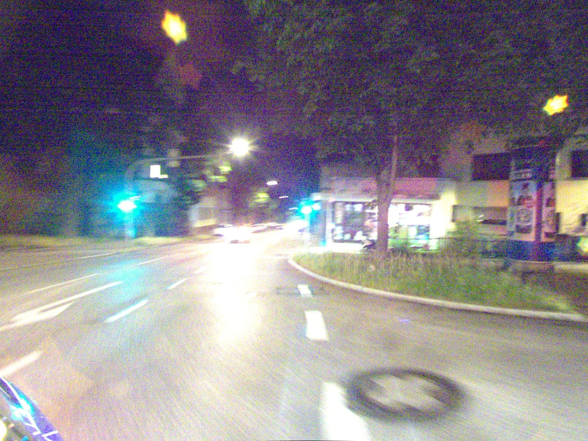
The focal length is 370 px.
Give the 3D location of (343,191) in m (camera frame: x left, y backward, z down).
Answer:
(-2.63, -19.51, -1.51)

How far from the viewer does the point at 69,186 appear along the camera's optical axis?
25.3m

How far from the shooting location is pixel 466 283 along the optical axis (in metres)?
6.75

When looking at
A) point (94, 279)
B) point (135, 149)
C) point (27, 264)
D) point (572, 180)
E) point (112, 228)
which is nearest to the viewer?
point (94, 279)

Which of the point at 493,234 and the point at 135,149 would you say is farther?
the point at 135,149

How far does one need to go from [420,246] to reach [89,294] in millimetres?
14630

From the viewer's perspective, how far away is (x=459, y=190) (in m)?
18.6

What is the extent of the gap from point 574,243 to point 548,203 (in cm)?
534

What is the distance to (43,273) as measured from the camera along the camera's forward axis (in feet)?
38.1

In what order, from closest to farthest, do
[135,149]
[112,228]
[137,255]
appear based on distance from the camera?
1. [137,255]
2. [135,149]
3. [112,228]

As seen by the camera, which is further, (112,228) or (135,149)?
(112,228)

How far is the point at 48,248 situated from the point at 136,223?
1142 centimetres

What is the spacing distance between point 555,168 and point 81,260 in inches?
717

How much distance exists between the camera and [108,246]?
23.3 meters

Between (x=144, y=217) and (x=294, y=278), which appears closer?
(x=294, y=278)

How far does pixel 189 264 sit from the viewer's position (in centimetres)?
1459

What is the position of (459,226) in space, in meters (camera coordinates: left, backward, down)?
(-7.81, -16.97, 0.30)

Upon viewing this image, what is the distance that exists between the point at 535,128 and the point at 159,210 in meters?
31.5

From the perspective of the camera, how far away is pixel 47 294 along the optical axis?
8.16 m

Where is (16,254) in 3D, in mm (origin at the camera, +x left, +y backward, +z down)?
(11923, -16363, 1407)

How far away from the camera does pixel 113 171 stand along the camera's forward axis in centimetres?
2535

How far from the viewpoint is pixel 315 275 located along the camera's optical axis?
10.8 metres

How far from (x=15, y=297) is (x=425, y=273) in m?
8.96
